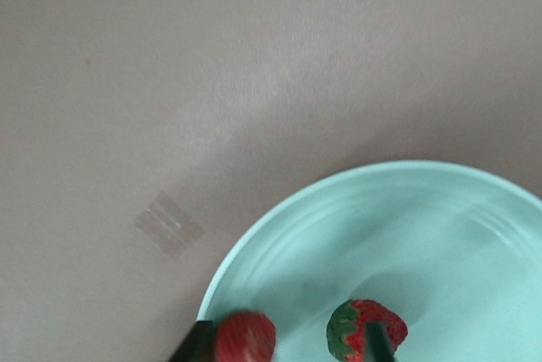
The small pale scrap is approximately 0.03 m in width.
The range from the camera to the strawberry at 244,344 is 0.17 m.
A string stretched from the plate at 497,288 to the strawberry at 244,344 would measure 0.12 m.
